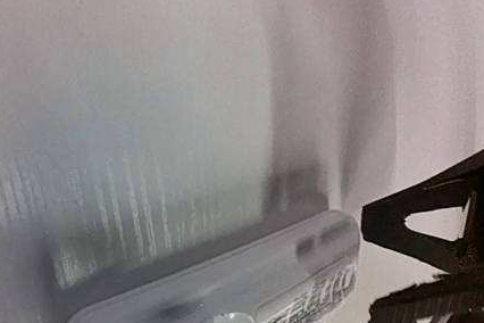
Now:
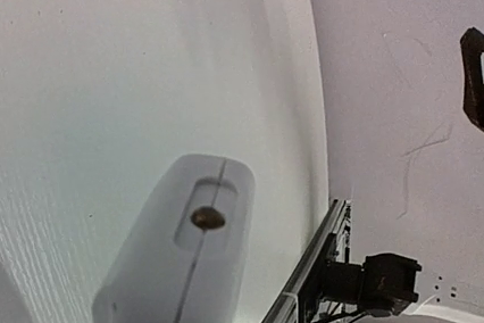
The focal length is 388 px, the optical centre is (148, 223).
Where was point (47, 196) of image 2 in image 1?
[298, 131]
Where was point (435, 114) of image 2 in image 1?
out of view
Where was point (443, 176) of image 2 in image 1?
out of view
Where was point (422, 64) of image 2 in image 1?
out of view
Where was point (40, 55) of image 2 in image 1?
out of view
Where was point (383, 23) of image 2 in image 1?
out of view
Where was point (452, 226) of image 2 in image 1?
out of view
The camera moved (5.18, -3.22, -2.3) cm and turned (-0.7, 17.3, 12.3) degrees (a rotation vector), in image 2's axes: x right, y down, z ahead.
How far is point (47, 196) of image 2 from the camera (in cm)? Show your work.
Same point in image 1: (298, 131)
Lens distortion: too large to triangulate
Depth ≈ 17.4 cm
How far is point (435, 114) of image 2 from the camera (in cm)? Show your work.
Same point in image 1: out of view, so can't triangulate
Depth ≈ 49.1 cm
